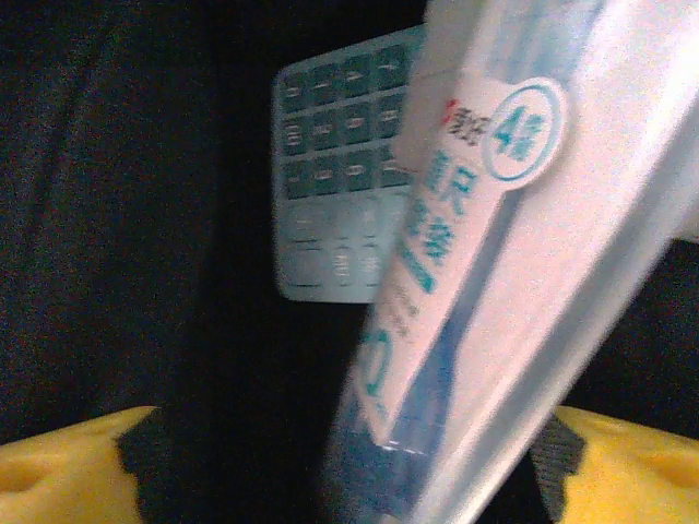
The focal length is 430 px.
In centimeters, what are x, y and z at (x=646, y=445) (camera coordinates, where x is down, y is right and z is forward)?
(3.0, 5.0, 7.1)

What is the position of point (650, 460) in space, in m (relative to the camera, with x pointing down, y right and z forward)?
(0.031, 0.048, 0.068)

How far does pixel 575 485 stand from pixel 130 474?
3.37 inches

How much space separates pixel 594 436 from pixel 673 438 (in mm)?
13

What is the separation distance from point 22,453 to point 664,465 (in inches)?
4.14

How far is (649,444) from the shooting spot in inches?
2.82

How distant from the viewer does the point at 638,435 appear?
75mm

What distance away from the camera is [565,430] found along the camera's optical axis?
84mm

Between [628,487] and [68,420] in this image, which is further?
[68,420]

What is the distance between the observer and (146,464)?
8.8 cm

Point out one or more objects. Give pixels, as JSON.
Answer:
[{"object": "teal-grey calculator", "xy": [339, 186]}]

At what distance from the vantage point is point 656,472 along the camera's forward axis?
0.213 ft

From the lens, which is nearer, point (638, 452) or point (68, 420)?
point (638, 452)

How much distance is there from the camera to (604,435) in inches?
2.96

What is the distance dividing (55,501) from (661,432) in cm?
10.0

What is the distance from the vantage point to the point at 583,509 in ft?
0.259

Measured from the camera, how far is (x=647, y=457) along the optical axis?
6.8cm

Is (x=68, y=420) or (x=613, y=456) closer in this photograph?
(x=613, y=456)
